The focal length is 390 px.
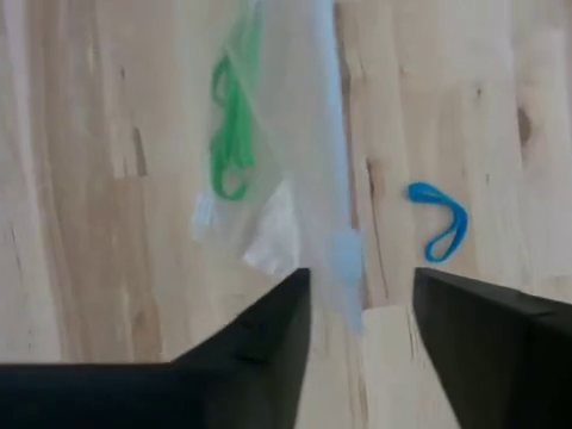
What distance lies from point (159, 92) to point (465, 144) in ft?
0.645

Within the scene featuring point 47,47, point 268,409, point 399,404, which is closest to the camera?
point 268,409

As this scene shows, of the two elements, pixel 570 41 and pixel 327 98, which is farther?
pixel 570 41

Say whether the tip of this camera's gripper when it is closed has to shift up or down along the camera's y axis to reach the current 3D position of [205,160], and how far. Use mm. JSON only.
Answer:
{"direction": "up", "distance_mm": 51}

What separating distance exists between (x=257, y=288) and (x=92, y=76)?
0.151 meters

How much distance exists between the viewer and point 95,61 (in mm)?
226

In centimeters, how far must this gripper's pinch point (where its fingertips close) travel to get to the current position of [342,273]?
13.5

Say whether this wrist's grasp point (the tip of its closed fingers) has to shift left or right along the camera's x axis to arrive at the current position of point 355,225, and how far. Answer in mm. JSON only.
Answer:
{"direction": "right", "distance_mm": 23}

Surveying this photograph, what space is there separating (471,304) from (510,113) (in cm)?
23.4

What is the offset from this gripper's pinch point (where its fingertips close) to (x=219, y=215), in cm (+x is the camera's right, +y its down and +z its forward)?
(-6.0, -1.9, 12.5)

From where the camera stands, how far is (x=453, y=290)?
83 mm

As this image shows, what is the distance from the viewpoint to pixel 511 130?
25.6cm

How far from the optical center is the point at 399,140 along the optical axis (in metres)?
0.246

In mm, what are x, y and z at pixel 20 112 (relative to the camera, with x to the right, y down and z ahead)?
(-141, -55, 221)

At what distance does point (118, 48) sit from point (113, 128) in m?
0.045

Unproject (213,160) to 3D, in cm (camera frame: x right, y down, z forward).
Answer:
(-4.2, -3.2, 23.3)

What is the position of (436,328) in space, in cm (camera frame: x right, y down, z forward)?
(3.5, 2.6, 8.6)

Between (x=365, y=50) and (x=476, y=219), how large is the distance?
5.30 inches

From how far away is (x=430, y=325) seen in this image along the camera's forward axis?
0.297ft

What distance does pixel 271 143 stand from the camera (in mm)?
237

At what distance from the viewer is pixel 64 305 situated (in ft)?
0.726

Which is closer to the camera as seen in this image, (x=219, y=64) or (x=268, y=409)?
(x=268, y=409)

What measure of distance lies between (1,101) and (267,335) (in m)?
0.228

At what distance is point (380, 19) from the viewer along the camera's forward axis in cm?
24.5

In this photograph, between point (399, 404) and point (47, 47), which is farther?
point (399, 404)

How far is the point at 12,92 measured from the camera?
0.221 m

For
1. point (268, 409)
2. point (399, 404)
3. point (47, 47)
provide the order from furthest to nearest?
point (399, 404), point (47, 47), point (268, 409)
